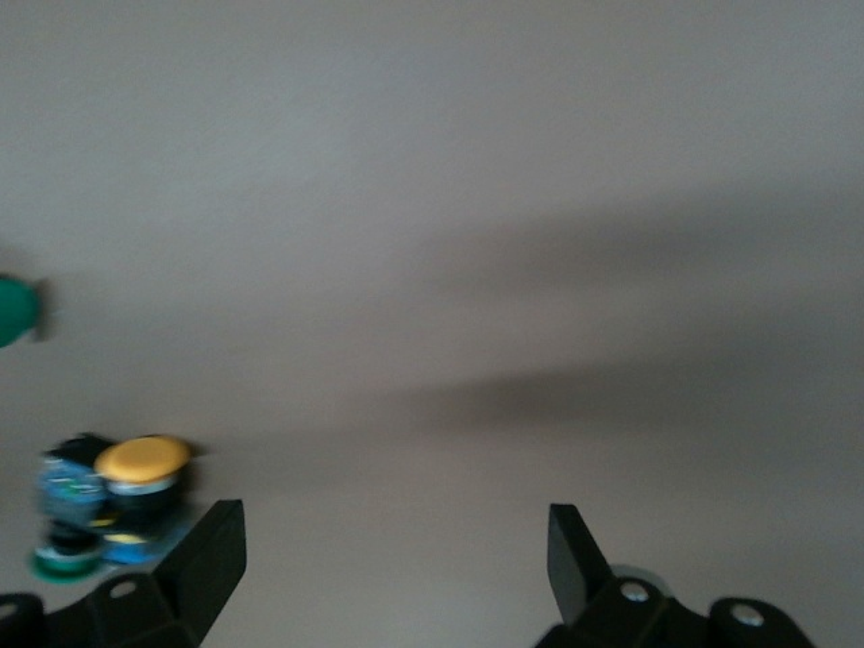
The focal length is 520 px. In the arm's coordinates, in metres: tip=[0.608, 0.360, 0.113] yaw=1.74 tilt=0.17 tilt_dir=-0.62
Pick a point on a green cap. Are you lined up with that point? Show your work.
Green cap: at (15, 307)
Spot straight below the gripper: (438, 389)
Gap right in the image: about -0.220 m
Gap up in the image: about 0.045 m
Image right, in the arm's axes = (cos(yaw), sin(yaw)) = (cos(1.74), sin(1.74)) = (-0.168, 0.986)
Image up, in the arm's axes = (-sin(yaw), cos(yaw)) = (-0.986, -0.168)
Move = gap right * image right + gap up * image up = -0.220 * (-0.168, 0.986) + 0.045 * (-0.986, -0.168) = (-0.007, -0.224) m
New position = tip + move = (0.608, 0.360) + (-0.007, -0.224) = (0.601, 0.136) m
Distance to move = sqrt((-0.007)^2 + (-0.224)^2) = 0.224 m
Lined up (within 0.02 m)? 0.224 >= 0.02, so no
